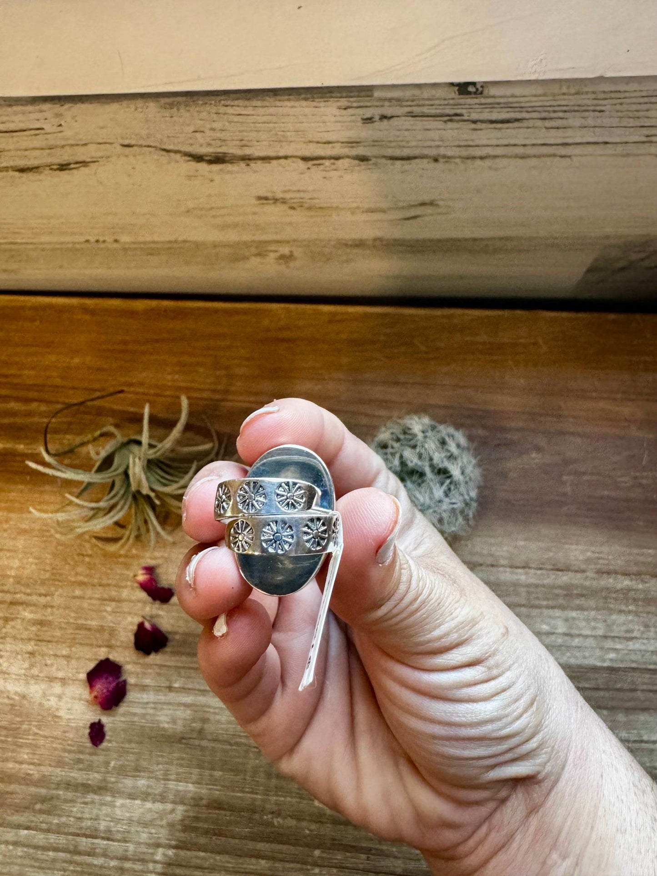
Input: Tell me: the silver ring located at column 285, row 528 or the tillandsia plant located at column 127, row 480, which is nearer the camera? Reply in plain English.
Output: That would be the silver ring.
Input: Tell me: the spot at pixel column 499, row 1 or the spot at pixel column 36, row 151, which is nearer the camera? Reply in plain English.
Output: That would be the spot at pixel column 499, row 1.
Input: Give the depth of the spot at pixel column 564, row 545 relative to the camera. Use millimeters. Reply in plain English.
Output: I'd estimate 274 mm.
